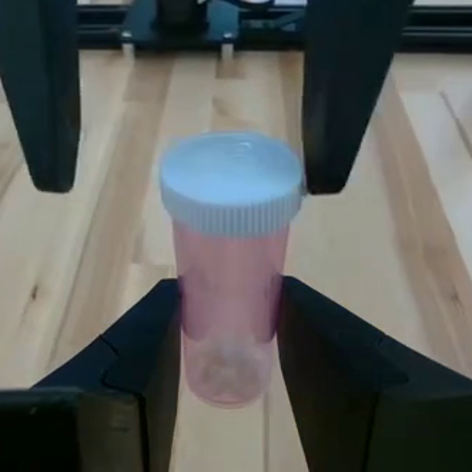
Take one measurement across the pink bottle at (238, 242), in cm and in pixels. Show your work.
Real size ≈ 6.2 cm
Endpoints: (225, 133), (258, 397)
Size in the image = √((258 - 225)² + (397 - 133)²) = 266 px
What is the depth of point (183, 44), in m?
0.495
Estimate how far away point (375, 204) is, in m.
0.347
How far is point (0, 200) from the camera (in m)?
0.367
